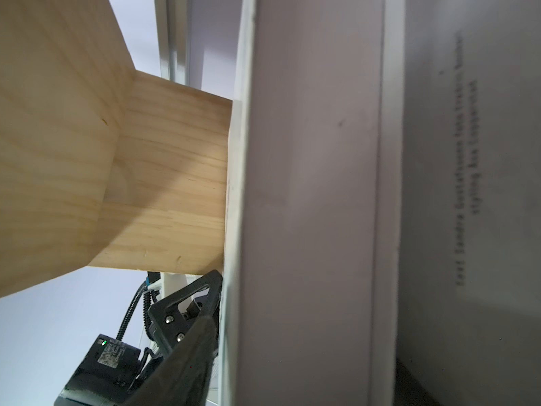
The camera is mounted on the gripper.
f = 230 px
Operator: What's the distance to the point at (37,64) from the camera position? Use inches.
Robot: 5.0 inches
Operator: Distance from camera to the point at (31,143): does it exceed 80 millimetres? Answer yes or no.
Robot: yes
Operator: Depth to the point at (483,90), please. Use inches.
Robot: 2.3 inches
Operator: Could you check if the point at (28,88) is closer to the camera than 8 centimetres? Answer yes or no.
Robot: no
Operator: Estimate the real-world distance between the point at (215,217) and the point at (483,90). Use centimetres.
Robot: 24.0 centimetres
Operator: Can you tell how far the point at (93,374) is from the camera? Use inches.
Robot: 9.9 inches
